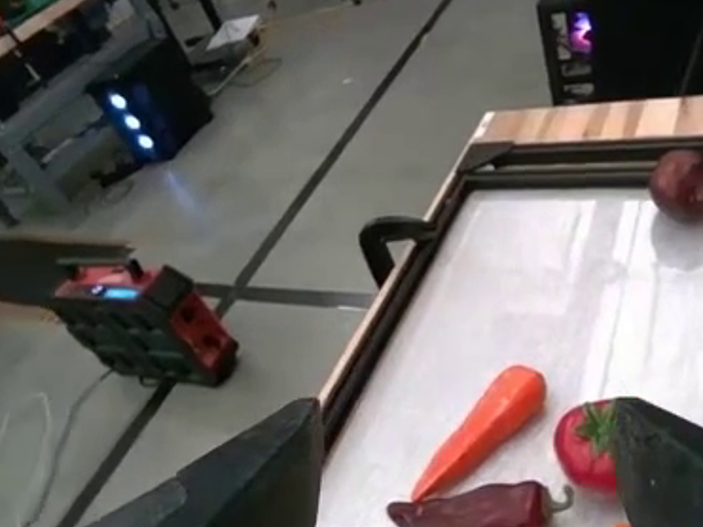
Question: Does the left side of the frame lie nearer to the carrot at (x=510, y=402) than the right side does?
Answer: No.

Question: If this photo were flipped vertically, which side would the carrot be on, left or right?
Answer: Right.

